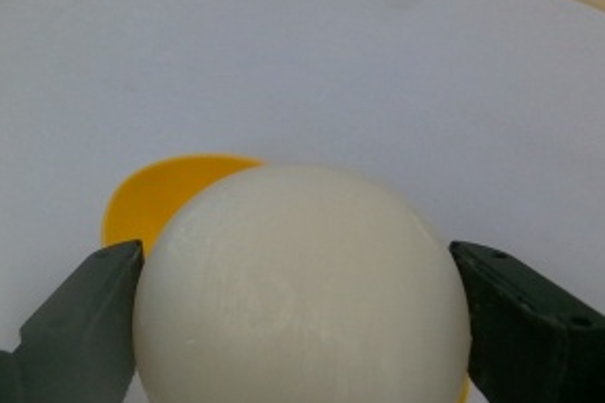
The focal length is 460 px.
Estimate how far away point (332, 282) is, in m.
0.07
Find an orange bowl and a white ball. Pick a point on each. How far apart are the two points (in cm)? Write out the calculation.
Orange bowl: at (158, 194), depth ≈ 17.1 cm
White ball: at (299, 328), depth ≈ 6.7 cm
Difference in the image plane ≈ 5.2 cm
Depth difference = 17.1 − 6.7 = 10.4 cm
Total distance = √(difference in the image plane² + depth difference²) = √(5.2² + 10.4²) = 11.6 cm
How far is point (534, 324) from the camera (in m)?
0.07
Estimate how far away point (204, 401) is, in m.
0.07
